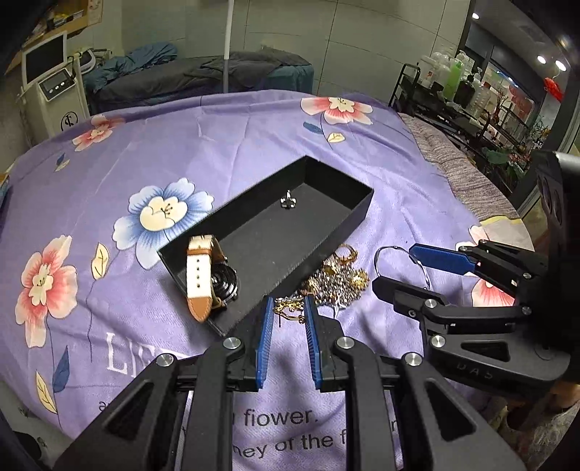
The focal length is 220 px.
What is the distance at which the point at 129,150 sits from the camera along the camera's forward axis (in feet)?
1.03

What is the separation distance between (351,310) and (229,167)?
9.71 inches

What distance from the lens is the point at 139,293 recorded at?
173 mm

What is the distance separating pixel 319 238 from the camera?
229 mm

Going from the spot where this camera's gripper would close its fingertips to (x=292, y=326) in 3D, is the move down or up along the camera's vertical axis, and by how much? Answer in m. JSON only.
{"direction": "down", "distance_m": 0.033}

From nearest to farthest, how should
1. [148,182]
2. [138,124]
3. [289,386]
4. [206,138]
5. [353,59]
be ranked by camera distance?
[289,386], [148,182], [206,138], [138,124], [353,59]

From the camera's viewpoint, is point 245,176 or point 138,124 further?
point 138,124

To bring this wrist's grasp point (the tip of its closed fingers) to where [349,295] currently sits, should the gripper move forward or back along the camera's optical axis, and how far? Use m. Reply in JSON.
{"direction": "forward", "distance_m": 0.058}

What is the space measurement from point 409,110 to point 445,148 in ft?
1.09

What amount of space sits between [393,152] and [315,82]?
1191 millimetres

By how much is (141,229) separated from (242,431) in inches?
9.25

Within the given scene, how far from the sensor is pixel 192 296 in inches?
5.10

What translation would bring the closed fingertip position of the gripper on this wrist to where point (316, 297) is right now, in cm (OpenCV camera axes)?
(2.3, 1.0, 5.3)

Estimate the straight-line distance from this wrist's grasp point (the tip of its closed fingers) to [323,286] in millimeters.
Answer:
67

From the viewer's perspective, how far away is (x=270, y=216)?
0.799ft

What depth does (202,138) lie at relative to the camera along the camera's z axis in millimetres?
340

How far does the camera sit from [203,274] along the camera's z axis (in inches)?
5.39

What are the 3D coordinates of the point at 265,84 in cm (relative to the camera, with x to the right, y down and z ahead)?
(-9.8, -64.7, 72.8)

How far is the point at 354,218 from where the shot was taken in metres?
0.21

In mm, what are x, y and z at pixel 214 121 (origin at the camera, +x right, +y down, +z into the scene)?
(-152, -248, 378)

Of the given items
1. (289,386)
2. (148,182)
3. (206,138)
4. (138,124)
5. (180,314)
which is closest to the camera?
(289,386)

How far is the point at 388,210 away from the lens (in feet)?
0.82

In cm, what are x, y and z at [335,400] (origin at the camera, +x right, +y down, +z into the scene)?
(3.4, 11.4, 13.1)

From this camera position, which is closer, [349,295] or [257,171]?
[349,295]

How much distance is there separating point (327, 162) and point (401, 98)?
0.81 meters

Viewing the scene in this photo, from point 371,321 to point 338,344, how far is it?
11.4 cm
